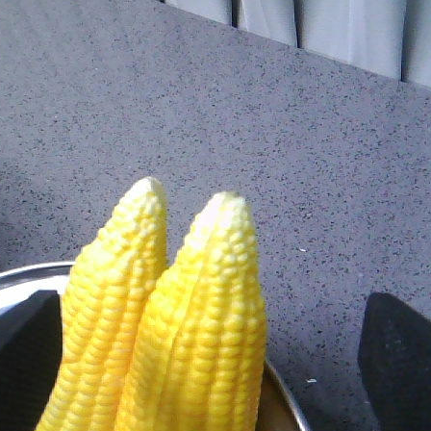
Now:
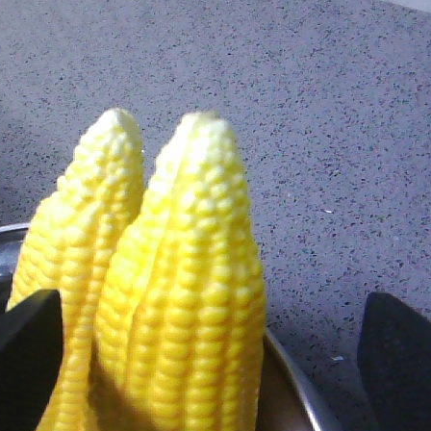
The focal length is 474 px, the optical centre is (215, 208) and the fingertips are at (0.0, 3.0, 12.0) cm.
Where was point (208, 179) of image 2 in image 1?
[231, 240]
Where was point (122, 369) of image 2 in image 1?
[162, 380]
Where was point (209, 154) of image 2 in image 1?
[233, 222]
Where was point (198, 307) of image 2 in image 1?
[221, 332]
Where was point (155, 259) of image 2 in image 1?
[191, 297]
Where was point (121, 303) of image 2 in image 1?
[163, 330]
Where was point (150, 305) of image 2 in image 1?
[186, 331]
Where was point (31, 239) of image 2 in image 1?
[76, 278]
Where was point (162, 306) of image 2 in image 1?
[194, 332]
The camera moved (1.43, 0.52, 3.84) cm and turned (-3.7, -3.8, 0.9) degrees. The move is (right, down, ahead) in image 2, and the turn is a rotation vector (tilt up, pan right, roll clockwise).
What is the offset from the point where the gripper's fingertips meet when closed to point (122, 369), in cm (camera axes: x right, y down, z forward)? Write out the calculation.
Same point in image 1: (162, 380)
Lens distortion: small
Without the rotation = (162, 380) rotated by (3.7, 3.8, -0.9) degrees = (197, 346)
Parallax in x = 197 - 122 = 75 px
Pixels from centre = 197 - 215 = -18 px
Depth = (focal length × move right - pixels from centre × move ahead) / parallax = (474 × 1.43 - (-18) × 3.84) / 75 = (677.82 - (-69.12)) / 75 = 746.94 / 75 = 10.0 cm
Right of the camera = (x - centre x) × depth / focal length = (122 - 215) × 10.0 / 474 = -2.0 cm
Down from the camera = (y - centre y) × depth / focal length = (369 - 208) × 10.0 / 474 = 3.4 cm
From the fingertips = (right, down, depth) - fingertips = (-2.0, 3.4, 10.0) - (0.0, 3.0, 12.0) = (-2.0, 0.4, -2.0) cm
Would the fingertips close on that exact spot? yes
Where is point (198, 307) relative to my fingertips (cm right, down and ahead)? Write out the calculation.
Same point in image 1: (221, 332)
Lens distortion: small
Without the rotation = (221, 332) rotated by (3.7, 3.8, -0.9) degrees = (254, 300)
Parallax in x = 254 - 198 = 56 px
Pixels from centre = 254 - 215 = 39 px
Depth = (focal length × move right - pixels from centre × move ahead) / parallax = (474 × 1.43 - 39 × 3.84) / 56 = (677.82 - 149.76) / 56 = 528.06 / 56 = 9.4 cm
Right of the camera = (x - centre x) × depth / focal length = (198 - 215) × 9.4 / 474 = -0.3 cm
Down from the camera = (y - centre y) × depth / focal length = (307 - 208) × 9.4 / 474 = 2.0 cm
From the fingertips = (right, down, depth) - fingertips = (-0.3, 2.0, 9.4) - (0.0, 3.0, 12.0) = (-0.3, -1.0, -2.6) cm
Would the fingertips close on that exact spot? no
